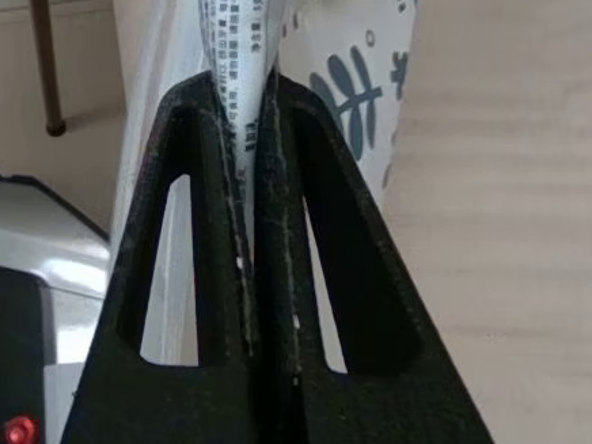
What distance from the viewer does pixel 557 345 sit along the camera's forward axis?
26.3cm

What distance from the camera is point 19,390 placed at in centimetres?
72.8

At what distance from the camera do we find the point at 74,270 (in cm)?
75.8

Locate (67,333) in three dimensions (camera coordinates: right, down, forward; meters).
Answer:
(-0.200, 0.096, 0.747)

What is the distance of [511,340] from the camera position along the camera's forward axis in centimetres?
26.2

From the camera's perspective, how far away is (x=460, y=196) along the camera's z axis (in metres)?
0.27

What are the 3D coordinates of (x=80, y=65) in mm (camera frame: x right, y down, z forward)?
(-281, -202, 1094)

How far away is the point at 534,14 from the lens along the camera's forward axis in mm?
291

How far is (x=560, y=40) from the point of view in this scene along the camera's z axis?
29.0 cm

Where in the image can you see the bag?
(363, 86)

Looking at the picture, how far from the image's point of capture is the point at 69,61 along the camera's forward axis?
3.587ft
